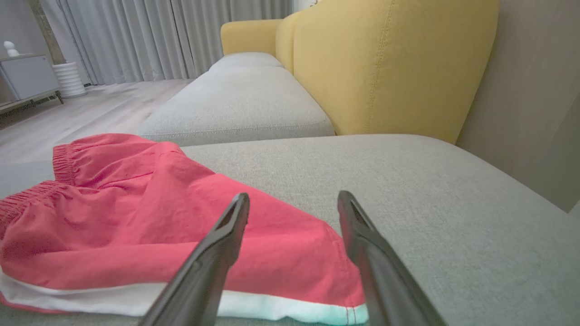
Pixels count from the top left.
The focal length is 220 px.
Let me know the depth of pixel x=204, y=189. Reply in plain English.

Approximately 21.4cm.

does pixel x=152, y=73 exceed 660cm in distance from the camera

no

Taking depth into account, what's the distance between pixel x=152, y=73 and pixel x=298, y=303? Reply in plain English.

Best guess: 389.1cm.

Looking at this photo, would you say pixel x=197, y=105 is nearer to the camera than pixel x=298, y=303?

no

